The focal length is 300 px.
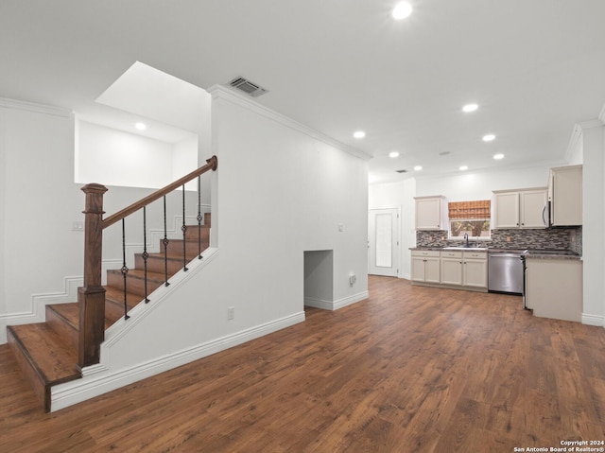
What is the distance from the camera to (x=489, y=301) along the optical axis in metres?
5.62

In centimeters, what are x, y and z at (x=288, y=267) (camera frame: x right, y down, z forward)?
(-18, 54, 407)

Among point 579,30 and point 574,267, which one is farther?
point 574,267

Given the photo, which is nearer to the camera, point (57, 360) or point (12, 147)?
point (57, 360)

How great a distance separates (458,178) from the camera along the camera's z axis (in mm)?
7500

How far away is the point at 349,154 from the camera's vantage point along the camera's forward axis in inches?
211

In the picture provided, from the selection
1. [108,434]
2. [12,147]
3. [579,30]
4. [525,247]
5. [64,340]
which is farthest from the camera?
[525,247]

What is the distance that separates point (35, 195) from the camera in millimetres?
3520

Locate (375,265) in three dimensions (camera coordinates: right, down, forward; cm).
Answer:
(221, 117, 916)

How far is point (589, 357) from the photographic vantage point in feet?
9.86

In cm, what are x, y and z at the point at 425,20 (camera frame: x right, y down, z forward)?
(88, -147, 217)

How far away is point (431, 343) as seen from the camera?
11.2 ft

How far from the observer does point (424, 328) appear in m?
3.96

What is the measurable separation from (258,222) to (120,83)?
239 cm

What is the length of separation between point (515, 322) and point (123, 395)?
476 centimetres

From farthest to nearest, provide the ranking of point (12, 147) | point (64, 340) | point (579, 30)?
1. point (12, 147)
2. point (64, 340)
3. point (579, 30)

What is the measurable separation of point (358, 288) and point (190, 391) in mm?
3722

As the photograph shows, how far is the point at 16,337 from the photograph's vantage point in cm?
292

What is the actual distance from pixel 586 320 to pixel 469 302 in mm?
1619

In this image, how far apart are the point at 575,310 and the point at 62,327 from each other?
6.32 metres

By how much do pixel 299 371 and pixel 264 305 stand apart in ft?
3.68

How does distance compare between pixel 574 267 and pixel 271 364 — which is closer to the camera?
pixel 271 364

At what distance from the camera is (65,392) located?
212 centimetres
